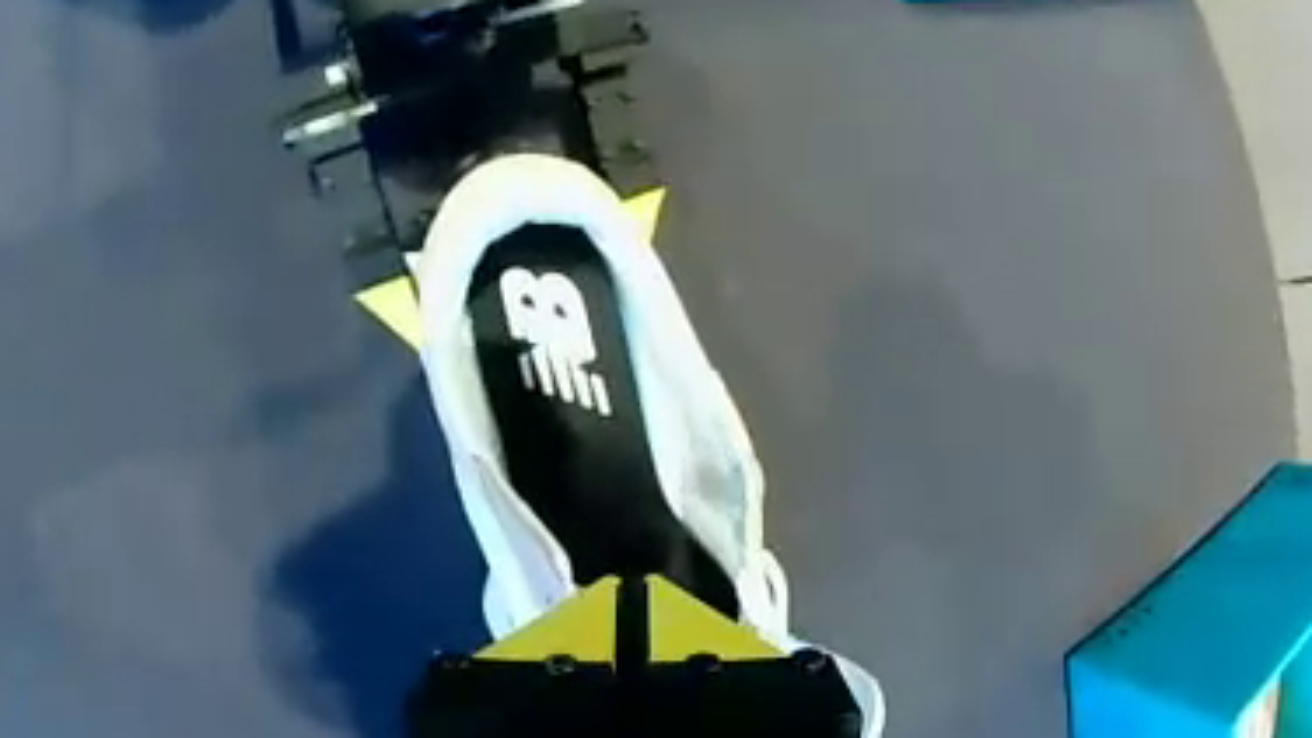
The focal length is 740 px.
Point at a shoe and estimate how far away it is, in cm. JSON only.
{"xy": [600, 445], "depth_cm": 27.4}
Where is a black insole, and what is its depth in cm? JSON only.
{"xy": [544, 306], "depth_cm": 27.1}
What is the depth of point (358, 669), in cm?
28.5
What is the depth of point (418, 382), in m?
0.300
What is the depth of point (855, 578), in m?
0.339
